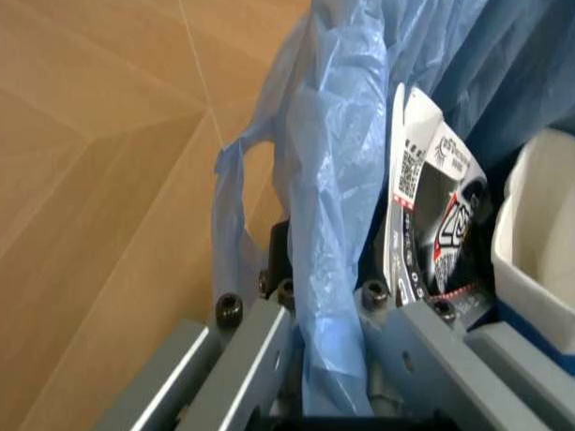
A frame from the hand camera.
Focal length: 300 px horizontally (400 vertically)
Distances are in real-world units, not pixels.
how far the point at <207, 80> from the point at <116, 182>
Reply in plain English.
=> Straight-line distance, the point at <207, 80> to the point at <116, 182>: 22.8 cm.
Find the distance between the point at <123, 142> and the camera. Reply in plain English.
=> From the look of it, the point at <123, 142> is 51.0 cm from the camera.
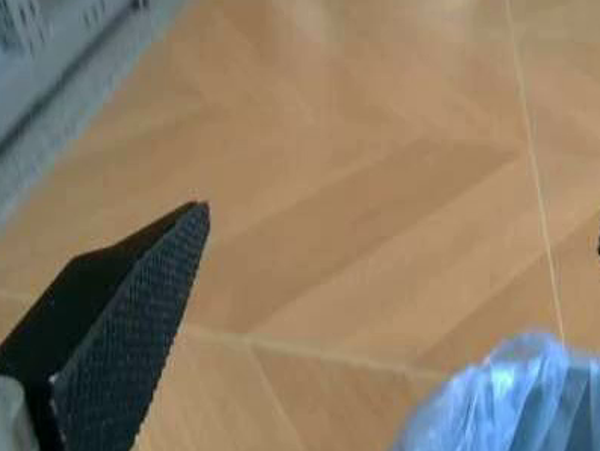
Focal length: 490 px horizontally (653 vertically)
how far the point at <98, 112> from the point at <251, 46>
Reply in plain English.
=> Straight-line distance, the point at <98, 112> to the point at <251, 46>: 32.4 cm.
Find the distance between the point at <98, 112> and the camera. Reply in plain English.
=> From the look of it, the point at <98, 112> is 93.8 cm from the camera.
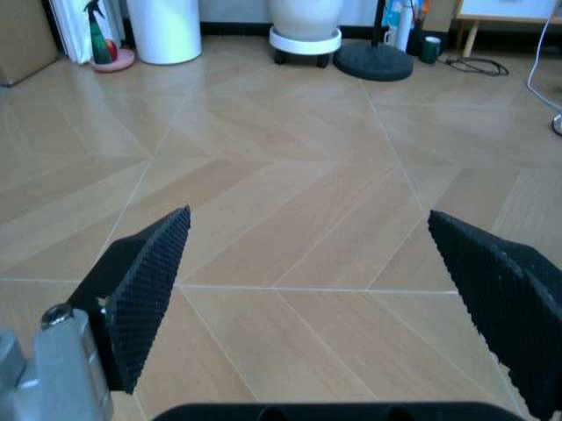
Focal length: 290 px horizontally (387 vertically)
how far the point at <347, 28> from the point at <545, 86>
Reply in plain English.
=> Straight-line distance, the point at <347, 28> to the point at <545, 86>: 108.7 cm.
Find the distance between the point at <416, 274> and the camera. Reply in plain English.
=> From the look of it, the point at <416, 274> is 63.0 cm from the camera.
